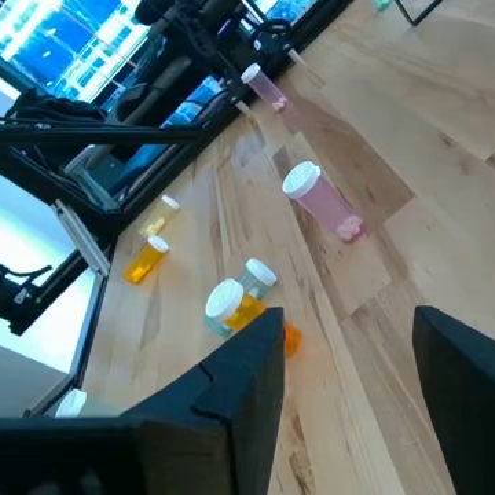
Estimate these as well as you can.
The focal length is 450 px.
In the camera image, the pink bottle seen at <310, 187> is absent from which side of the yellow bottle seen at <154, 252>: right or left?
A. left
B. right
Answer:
A. left
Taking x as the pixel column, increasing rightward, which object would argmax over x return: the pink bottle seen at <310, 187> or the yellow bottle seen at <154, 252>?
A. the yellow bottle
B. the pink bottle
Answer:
B. the pink bottle
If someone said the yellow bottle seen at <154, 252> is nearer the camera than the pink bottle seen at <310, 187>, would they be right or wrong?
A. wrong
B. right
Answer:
A. wrong
